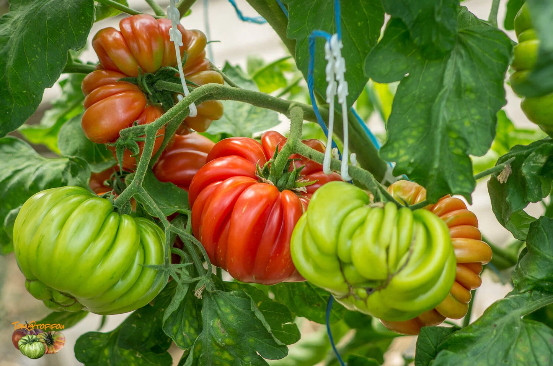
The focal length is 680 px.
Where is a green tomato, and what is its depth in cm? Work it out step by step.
Location: (373, 253)
Edge pixels: (299, 221), (451, 286)
Apparent size = sqrt((451 - 299)^2 + (286 - 221)^2) = 165 px
Real size: about 9.8 cm
Depth = focal length * real size / apparent size = 680 * 9.8 / 165 = 40.4 cm
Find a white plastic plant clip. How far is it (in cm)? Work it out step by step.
Location: (341, 100)
Edge pixels: (335, 33), (348, 179)
Apparent size = sqrt((348 - 335)^2 + (179 - 33)^2) = 147 px
Real size: about 9.0 cm
Depth = focal length * real size / apparent size = 680 * 9.0 / 147 = 41.6 cm
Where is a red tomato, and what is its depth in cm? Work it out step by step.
Location: (248, 209)
Edge pixels: (243, 138), (255, 281)
Apparent size = sqrt((255 - 243)^2 + (281 - 138)^2) = 144 px
Real size: about 10.4 cm
Depth = focal length * real size / apparent size = 680 * 10.4 / 144 = 49.1 cm
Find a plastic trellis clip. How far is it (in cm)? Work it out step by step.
Location: (342, 95)
Edge pixels: (333, 34), (345, 180)
Apparent size = sqrt((345 - 333)^2 + (180 - 34)^2) = 146 px
Real size: about 9.0 cm
Depth = focal length * real size / apparent size = 680 * 9.0 / 146 = 41.9 cm
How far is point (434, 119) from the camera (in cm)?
44.2
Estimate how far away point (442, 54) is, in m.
0.448
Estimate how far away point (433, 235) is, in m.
0.398
